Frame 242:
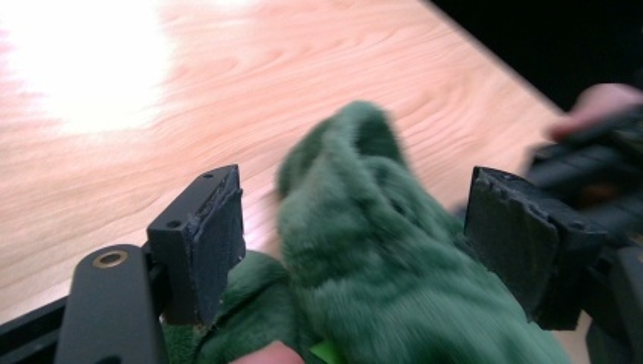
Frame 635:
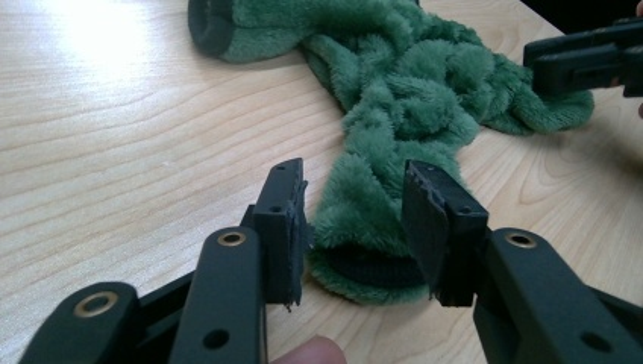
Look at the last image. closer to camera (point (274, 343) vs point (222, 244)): Point (222, 244).
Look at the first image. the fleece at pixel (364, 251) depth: 0.148 m.
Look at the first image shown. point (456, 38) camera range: 0.482 m.
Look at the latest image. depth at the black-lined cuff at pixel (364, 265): 0.116 m.
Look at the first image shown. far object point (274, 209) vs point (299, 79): Point (299, 79).
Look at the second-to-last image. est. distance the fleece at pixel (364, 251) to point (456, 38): 0.450 m.
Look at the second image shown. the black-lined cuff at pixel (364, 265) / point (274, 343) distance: 0.040 m.
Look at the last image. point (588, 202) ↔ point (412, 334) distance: 0.166 m.
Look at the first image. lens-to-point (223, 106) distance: 0.235 m.
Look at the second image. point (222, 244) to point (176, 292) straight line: 0.013 m.
